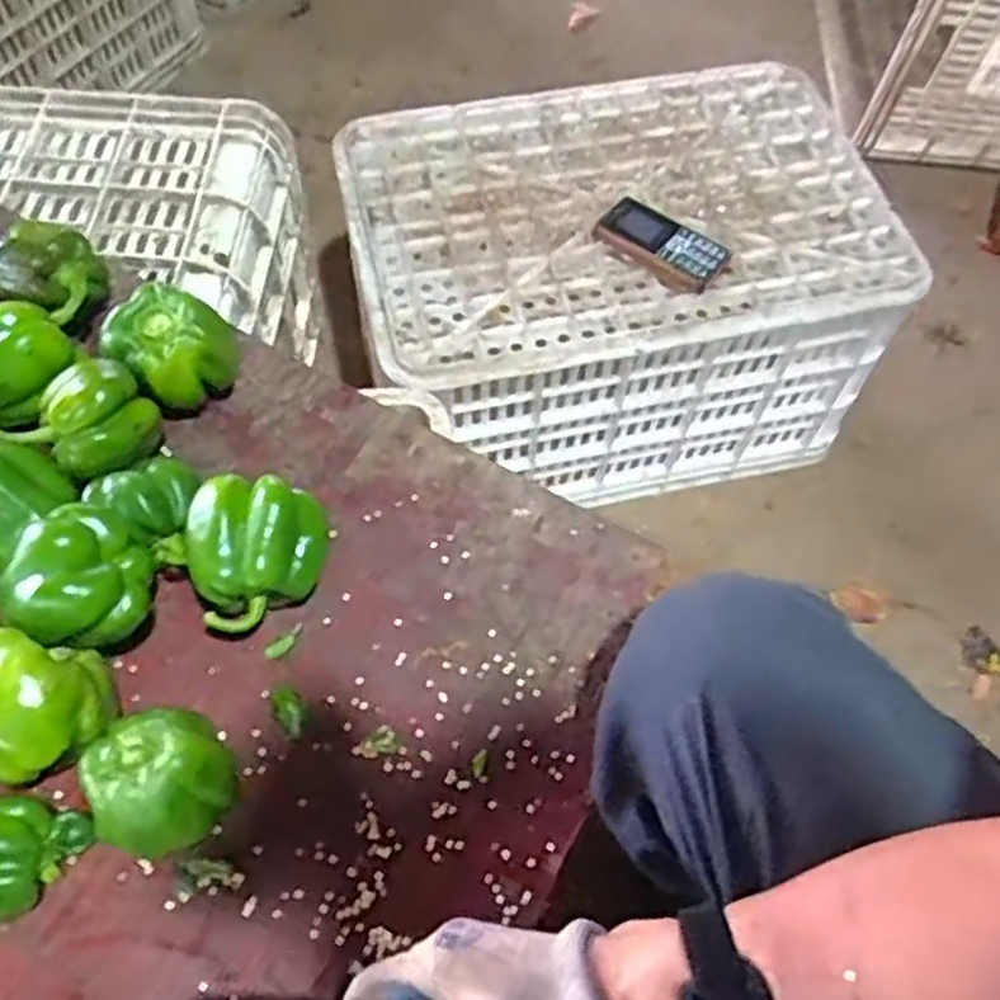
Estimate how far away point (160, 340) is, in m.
0.570
